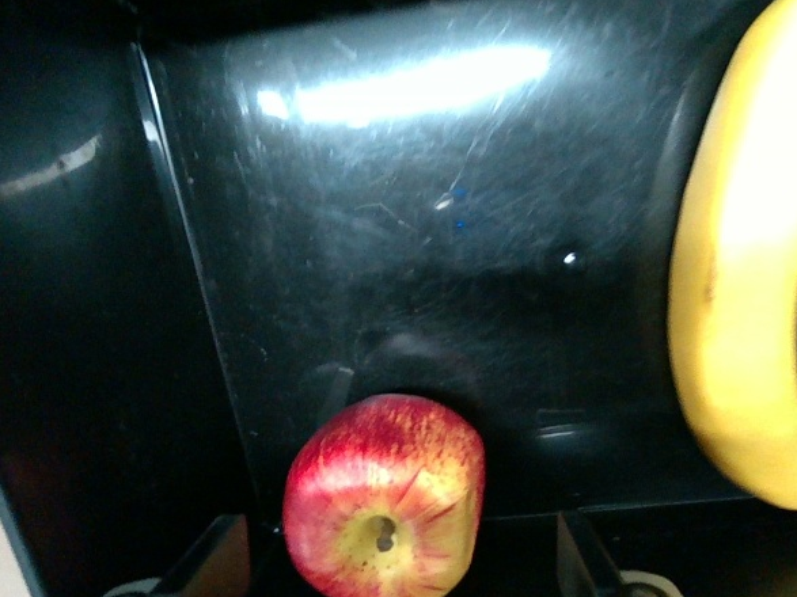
### Give me the side offset to the banana, measured from the fingertips. Give it in metres. Roughly is fine. Format: JSON Use signs: + is right.
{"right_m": 0.12}

### If I want the jaws centered on the banana vertically in the wrist view, how far up or down do I go? Give it in metres. Roughly is fine. Format: JSON Positive means down.
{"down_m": -0.13}

